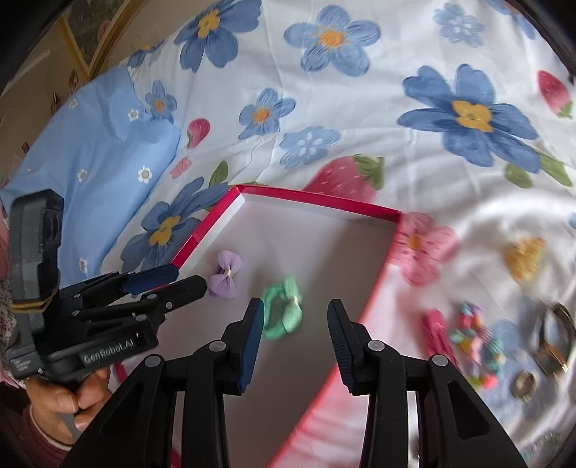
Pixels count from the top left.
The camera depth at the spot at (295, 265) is 20.6 centimeters.
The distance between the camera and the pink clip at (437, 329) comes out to 12.8 centimeters.
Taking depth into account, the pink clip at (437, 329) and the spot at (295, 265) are 13.6 centimeters apart.
